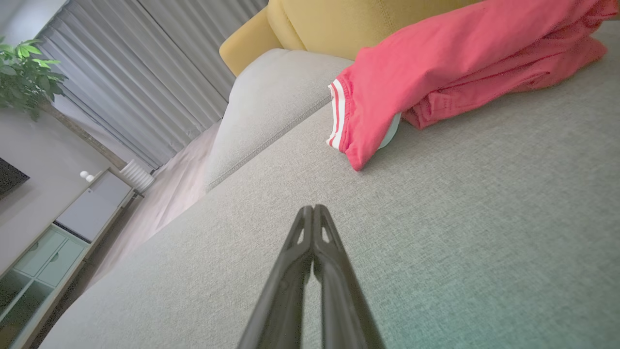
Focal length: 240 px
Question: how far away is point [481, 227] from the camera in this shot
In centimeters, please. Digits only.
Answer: 14.3

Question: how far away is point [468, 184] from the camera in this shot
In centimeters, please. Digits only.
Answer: 16.4

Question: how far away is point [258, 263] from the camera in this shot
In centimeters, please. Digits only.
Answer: 21.6

